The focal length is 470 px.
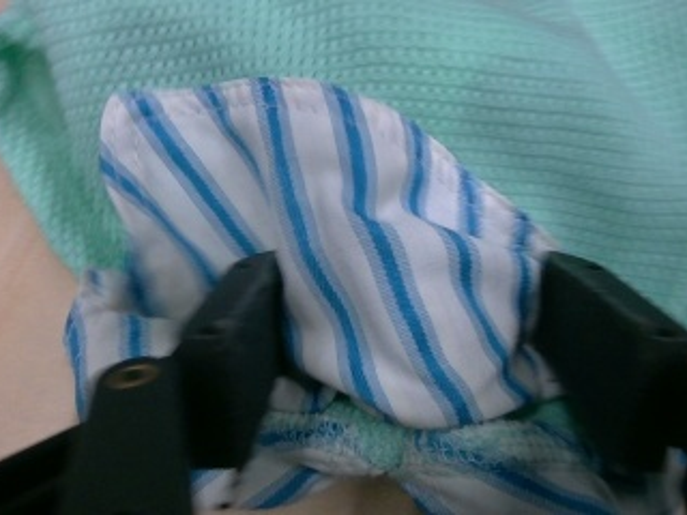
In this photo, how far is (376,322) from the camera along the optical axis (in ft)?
0.27

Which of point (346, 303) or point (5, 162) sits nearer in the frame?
point (346, 303)

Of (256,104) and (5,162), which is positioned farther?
(5,162)

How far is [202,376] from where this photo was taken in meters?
0.07

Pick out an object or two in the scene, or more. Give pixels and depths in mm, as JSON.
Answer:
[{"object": "mint-green waffle cloth", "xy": [454, 65], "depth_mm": 88}]

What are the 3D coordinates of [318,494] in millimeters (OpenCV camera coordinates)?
(-5, 46, 90)

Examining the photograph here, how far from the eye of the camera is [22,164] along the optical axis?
0.340 ft

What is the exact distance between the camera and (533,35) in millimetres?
88

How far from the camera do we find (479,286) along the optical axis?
0.09 metres

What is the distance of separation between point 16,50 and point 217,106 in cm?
5.3

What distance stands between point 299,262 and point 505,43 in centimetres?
5.7

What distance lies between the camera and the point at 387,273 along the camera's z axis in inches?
3.24

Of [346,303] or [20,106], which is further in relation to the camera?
[20,106]

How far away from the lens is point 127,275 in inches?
3.79

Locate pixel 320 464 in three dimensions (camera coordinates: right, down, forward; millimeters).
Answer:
(-4, 38, 86)

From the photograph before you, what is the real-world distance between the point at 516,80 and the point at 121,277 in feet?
0.28

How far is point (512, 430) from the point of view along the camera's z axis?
0.08m
